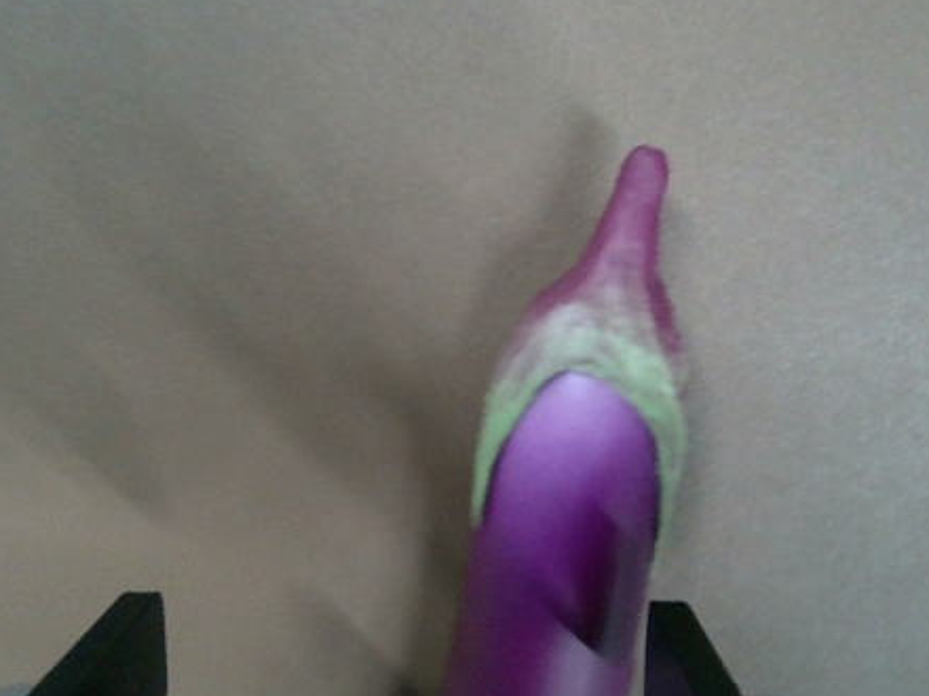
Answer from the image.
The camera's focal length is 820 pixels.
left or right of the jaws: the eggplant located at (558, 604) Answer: Right
